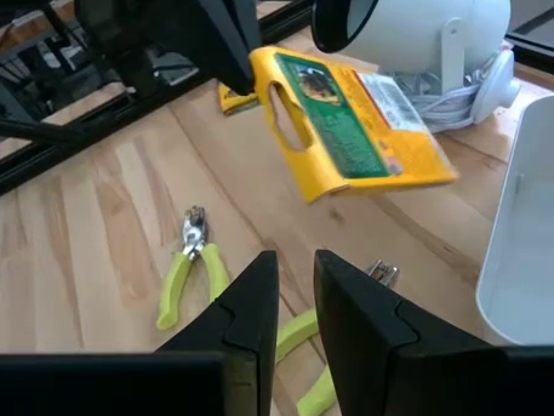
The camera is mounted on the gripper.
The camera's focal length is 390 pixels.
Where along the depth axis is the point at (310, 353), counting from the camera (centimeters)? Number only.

29.4

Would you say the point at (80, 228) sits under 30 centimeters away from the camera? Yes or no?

No

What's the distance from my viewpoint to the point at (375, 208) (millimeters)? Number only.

368

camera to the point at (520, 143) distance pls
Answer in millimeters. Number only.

293

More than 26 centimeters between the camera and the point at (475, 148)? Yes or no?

Yes

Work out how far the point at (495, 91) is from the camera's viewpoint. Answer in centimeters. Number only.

35.6

